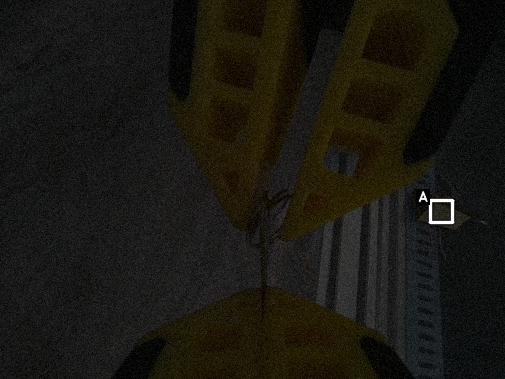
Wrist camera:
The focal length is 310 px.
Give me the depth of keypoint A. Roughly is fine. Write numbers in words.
three hundred one millimetres
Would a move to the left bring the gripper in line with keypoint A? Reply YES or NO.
NO
